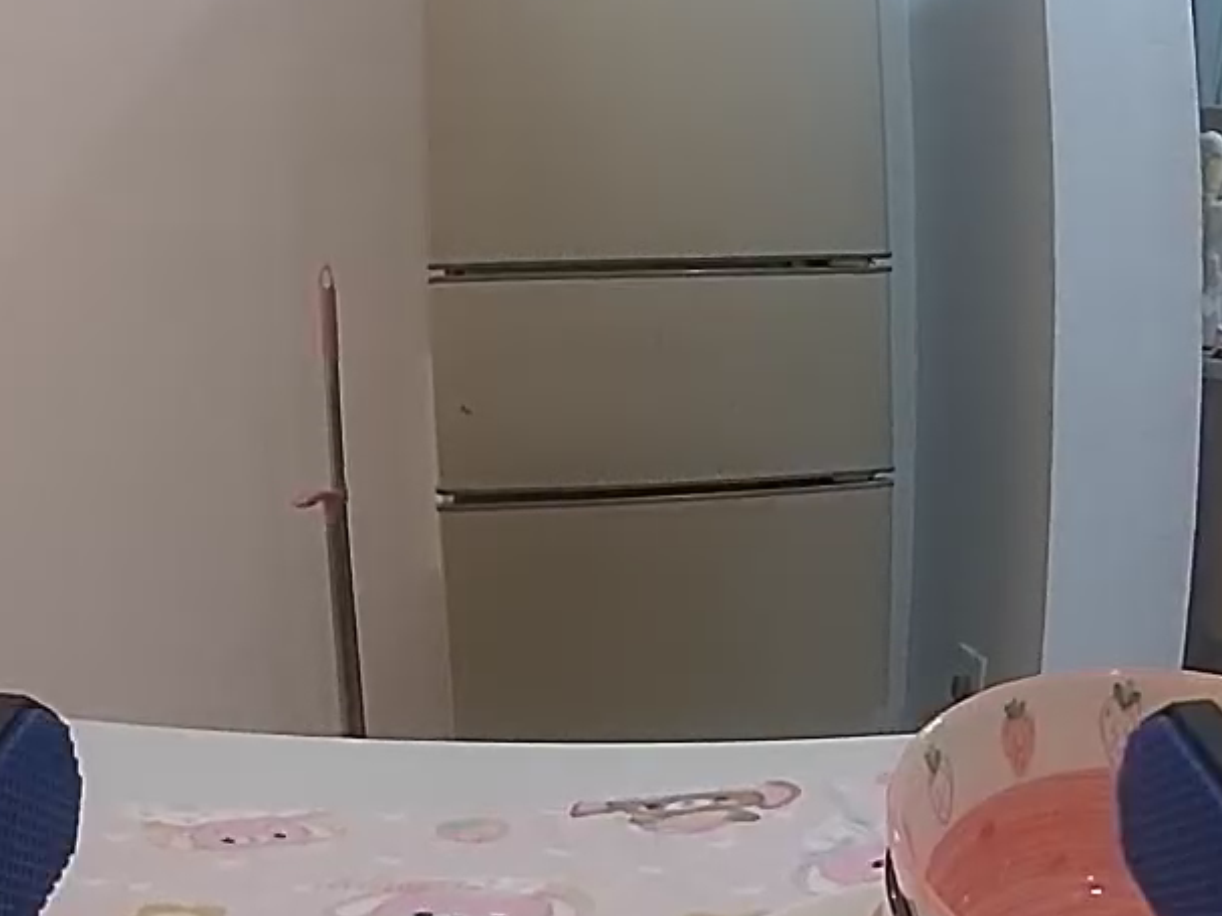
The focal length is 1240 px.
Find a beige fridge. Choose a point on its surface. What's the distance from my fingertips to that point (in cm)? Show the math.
Where the fingertips would meet: pixel (584, 667), depth ~ 13.1 cm
Beige fridge: pixel (655, 23), depth ~ 132.6 cm
Ahead = object depth - fingertip depth = 132.6 - 13.1 = 119.5 cm
Right of the fingertips ~ 7.6 cm
Down from the fingertips ~ -38.7 cm
Total distance = sqrt(ahead**2 + right**2 + down**2) = sqrt(119.5**2 + 7.6**2 + (-38.7)**2) = 125.8 cm
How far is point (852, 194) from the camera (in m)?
1.363
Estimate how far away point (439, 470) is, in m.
1.328
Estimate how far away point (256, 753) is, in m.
0.564
